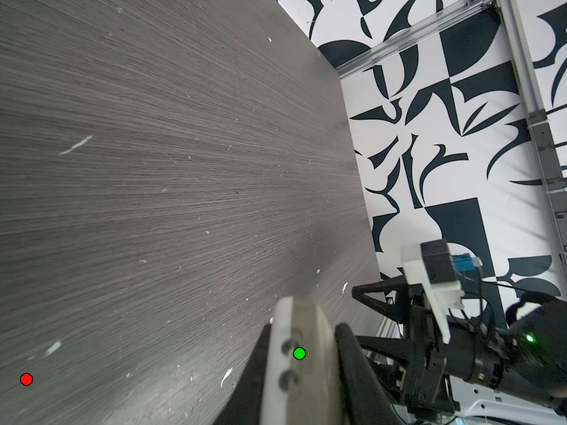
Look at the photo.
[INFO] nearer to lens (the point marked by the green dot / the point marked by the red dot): The point marked by the green dot.
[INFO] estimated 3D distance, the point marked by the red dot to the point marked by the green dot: 0.16 meters.
